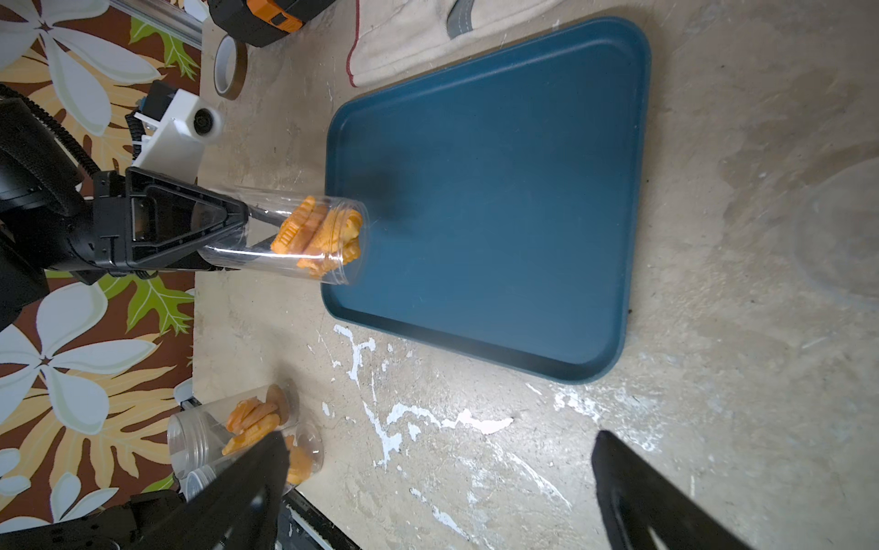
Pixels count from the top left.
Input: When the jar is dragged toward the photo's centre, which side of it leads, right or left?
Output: right
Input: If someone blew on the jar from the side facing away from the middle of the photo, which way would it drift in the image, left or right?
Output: right
